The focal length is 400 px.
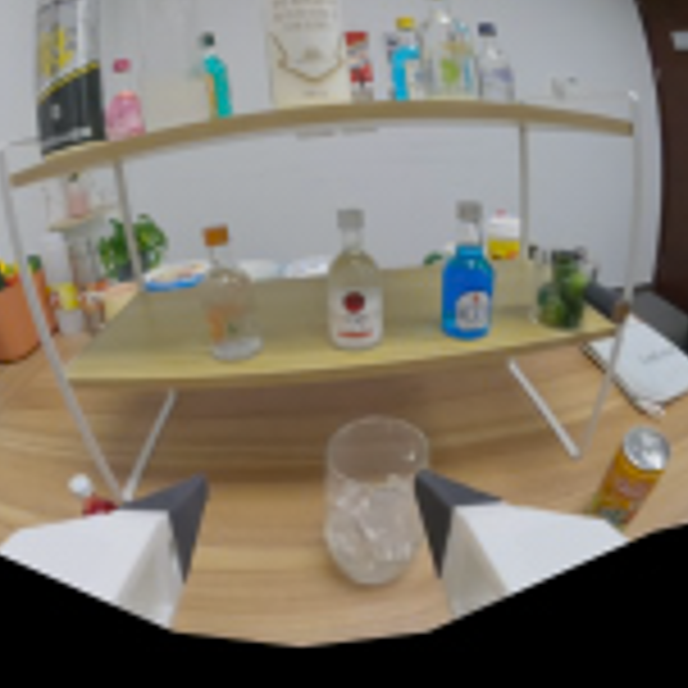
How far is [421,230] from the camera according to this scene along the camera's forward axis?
2090 millimetres

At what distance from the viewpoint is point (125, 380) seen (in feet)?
0.887

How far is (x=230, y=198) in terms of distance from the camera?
1915 mm

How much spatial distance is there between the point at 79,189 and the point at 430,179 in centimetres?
169.1

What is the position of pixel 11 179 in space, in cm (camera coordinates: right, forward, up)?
(-23.0, 18.6, 10.7)

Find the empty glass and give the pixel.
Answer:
[371, 498]

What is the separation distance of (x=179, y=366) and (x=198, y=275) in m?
0.407

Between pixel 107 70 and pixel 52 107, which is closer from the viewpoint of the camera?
pixel 52 107

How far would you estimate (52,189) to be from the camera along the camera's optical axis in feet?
3.586

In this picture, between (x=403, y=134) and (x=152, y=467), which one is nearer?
(x=152, y=467)

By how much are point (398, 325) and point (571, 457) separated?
252 millimetres

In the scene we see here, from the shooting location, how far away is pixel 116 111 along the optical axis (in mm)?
280

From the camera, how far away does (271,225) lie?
200.8cm

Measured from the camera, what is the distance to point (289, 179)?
1901mm

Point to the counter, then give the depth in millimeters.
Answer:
(248, 576), 284 millimeters

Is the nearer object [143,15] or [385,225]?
[143,15]

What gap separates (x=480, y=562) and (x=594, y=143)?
271.9 cm

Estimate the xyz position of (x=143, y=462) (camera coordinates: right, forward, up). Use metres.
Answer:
(-0.220, 0.396, -0.141)

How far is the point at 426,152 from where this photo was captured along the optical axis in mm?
1887
